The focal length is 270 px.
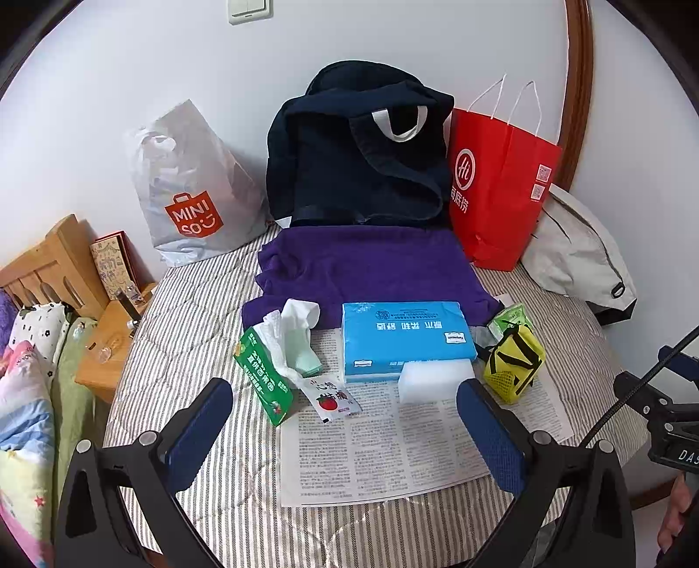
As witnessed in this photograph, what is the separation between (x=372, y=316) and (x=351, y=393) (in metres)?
0.097

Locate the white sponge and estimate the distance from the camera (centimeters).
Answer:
[435, 380], 26.7 centimeters

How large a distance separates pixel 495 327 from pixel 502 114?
529 millimetres

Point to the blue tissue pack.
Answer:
(404, 337)

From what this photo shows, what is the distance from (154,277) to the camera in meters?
0.703

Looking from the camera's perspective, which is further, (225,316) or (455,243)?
(455,243)

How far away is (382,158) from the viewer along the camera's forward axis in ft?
1.423

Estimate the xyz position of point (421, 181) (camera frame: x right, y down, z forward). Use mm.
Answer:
(134, -214, 425)

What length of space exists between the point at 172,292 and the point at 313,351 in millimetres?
305

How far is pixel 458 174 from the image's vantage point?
463mm

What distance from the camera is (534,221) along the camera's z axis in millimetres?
381

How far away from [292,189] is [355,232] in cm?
16.3

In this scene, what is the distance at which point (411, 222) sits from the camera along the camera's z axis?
481mm

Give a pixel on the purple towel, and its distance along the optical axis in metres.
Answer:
(371,267), 0.460 metres

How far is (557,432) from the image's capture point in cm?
24.3

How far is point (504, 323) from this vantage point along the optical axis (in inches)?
13.43

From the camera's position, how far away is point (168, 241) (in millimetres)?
436

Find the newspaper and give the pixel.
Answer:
(385,455)

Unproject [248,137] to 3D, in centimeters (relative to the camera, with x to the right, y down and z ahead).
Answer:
(-21.4, -36.4, 48.0)

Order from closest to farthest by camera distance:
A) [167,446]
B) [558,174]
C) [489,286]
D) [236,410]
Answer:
[167,446]
[236,410]
[489,286]
[558,174]

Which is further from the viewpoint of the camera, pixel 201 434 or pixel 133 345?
pixel 133 345
